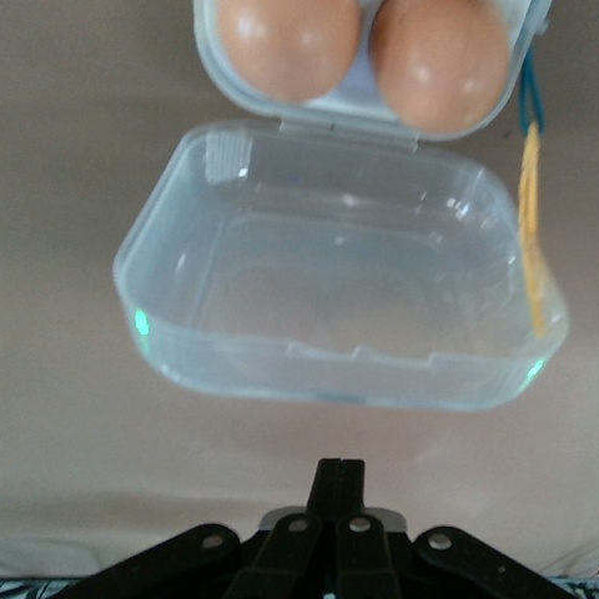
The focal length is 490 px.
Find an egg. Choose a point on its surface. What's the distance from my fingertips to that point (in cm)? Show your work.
Where the fingertips would meet: pixel (340, 487), depth ≈ 16.4 cm
Egg: pixel (290, 49), depth ≈ 13.0 cm
Ahead = object depth - fingertip depth = 13.0 - 16.4 = -3.4 cm
Right of the fingertips ≈ -1.1 cm
Down from the fingertips ≈ -13.1 cm
Distance = √(ahead² + right² + down²) = √((-3.4)² + (-1.1)² + (-13.1)²) = 13.6 cm
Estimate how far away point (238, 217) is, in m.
0.23
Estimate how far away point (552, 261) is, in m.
0.26
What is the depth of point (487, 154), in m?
0.22
